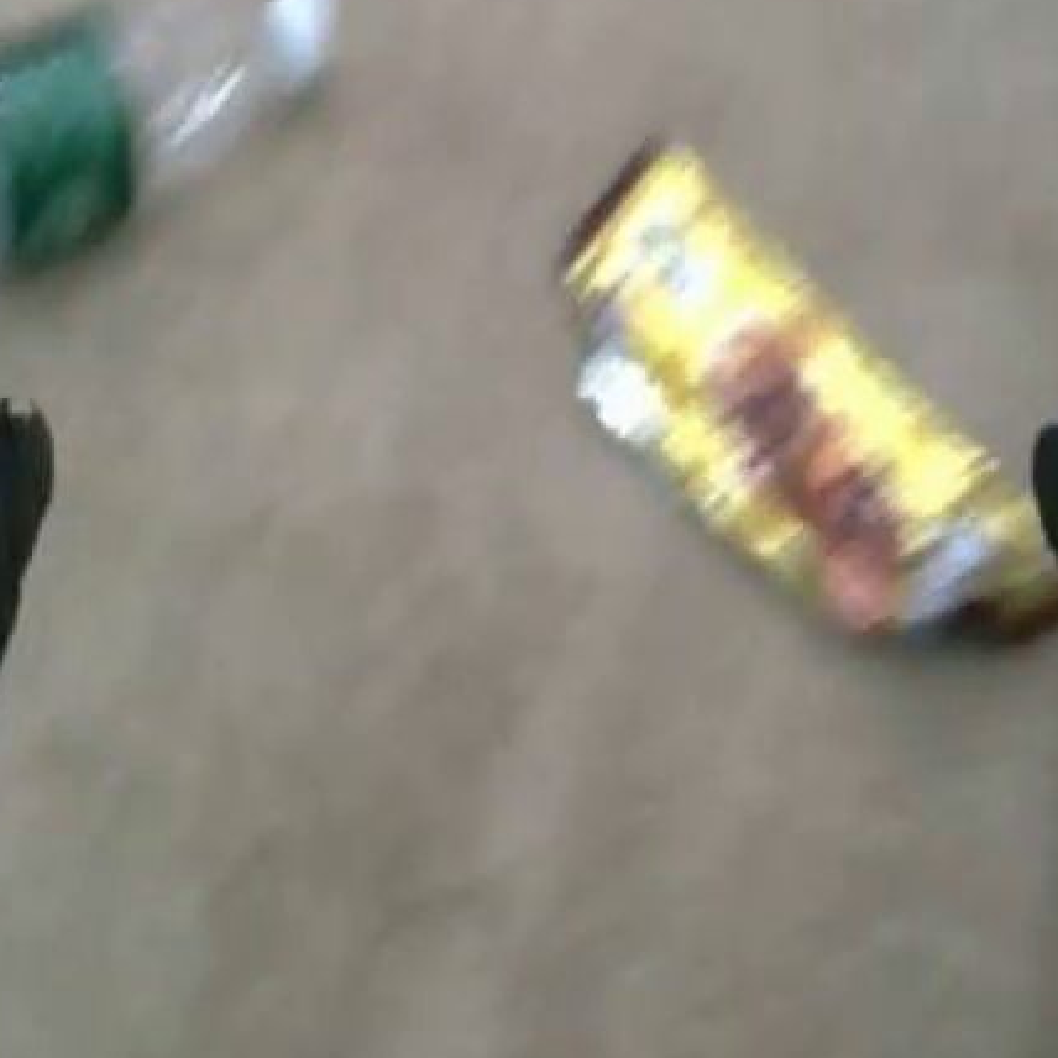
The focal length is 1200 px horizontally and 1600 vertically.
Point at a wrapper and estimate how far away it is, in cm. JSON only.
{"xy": [794, 418], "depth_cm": 43.0}
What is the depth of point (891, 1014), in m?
0.35
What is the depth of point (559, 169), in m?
0.51
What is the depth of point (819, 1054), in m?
0.35
